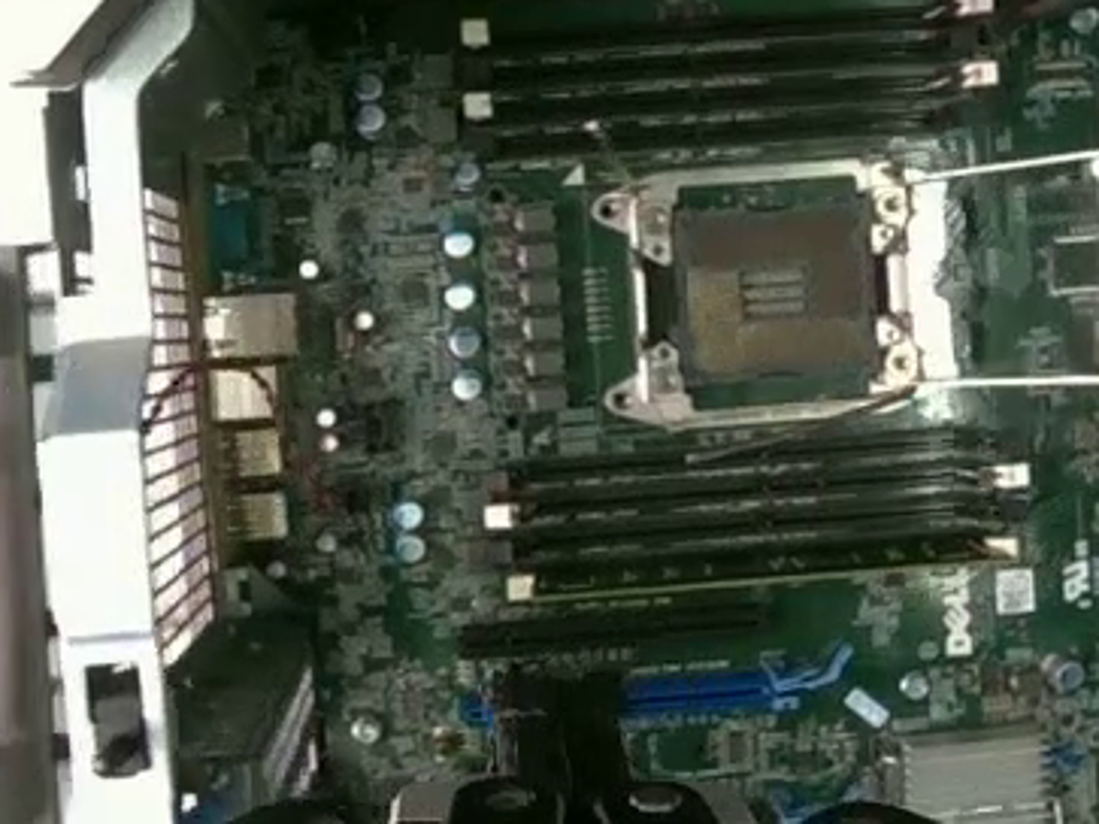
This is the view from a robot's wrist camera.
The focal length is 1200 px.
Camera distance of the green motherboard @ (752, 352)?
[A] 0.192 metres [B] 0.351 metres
[B]
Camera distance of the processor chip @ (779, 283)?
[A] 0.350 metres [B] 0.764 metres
[A]
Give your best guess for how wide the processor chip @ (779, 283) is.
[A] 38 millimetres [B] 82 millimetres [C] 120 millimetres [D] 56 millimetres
[D]
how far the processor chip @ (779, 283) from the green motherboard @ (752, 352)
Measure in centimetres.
2.2 centimetres
